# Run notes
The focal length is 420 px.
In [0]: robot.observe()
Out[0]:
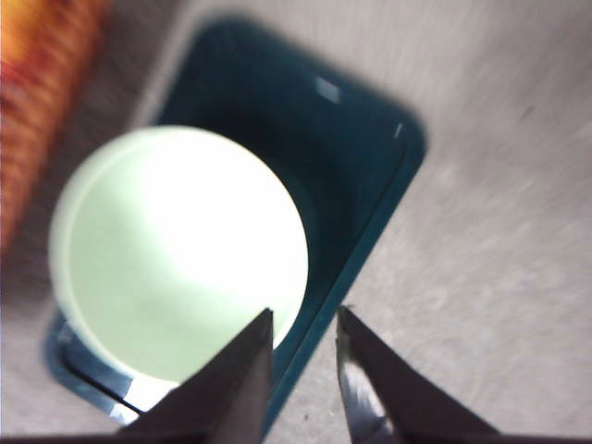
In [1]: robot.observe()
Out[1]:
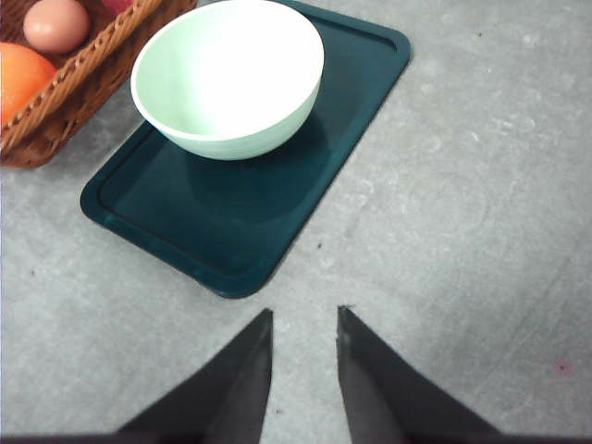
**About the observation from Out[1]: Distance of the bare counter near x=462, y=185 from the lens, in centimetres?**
about 29.7cm

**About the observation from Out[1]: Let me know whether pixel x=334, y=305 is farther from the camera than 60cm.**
no

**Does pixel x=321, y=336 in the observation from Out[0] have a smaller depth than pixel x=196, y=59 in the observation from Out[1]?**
yes

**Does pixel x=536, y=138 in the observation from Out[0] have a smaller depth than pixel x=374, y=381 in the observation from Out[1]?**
no

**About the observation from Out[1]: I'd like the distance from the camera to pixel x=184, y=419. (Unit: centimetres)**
about 7.0cm

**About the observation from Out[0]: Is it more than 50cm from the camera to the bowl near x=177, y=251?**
no

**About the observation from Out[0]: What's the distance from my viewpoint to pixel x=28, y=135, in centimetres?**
about 21.7cm

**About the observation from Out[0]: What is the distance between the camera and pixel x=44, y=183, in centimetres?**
about 28.3cm

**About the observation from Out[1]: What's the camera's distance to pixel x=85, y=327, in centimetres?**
about 27.6cm

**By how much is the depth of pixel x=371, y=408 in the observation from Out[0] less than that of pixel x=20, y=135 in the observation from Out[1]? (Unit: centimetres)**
19.8cm

